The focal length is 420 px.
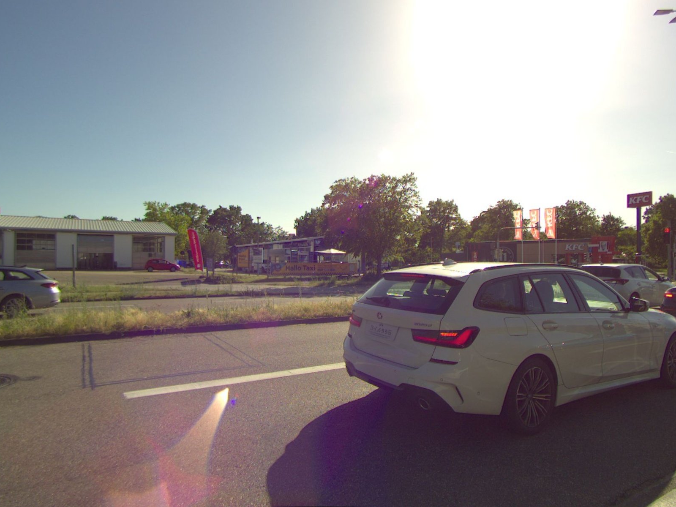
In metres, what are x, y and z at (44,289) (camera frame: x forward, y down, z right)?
(11.67, 0.99, -8.45)

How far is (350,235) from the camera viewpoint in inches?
1247

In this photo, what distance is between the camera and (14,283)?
1130 centimetres

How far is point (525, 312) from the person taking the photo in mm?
3820

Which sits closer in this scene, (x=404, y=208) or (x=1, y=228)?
(x=404, y=208)

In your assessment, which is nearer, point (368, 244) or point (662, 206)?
point (368, 244)

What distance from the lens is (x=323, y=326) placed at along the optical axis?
8.63m

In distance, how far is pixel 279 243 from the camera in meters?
53.1

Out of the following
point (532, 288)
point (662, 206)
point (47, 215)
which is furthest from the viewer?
point (662, 206)

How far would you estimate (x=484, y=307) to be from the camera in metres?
3.65

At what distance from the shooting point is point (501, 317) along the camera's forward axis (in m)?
3.61

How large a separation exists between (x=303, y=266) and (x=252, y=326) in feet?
87.1

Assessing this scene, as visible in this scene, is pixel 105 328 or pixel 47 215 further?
pixel 47 215

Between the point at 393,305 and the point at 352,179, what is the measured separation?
3101 centimetres

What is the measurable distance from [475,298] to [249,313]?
21.1ft

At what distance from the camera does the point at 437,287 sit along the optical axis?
3.63 m

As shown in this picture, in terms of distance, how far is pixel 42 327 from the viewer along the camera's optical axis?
23.2 feet

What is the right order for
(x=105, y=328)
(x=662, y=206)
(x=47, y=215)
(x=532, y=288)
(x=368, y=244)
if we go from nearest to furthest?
(x=532, y=288) → (x=105, y=328) → (x=368, y=244) → (x=47, y=215) → (x=662, y=206)

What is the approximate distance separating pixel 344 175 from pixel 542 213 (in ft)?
124

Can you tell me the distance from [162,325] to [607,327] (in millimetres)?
7118

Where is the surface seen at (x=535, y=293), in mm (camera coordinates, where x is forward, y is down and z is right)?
(4008, 359, 1866)

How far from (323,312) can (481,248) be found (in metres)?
73.5

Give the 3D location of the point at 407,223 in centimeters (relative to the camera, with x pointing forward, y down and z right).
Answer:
(3337, -232, 555)
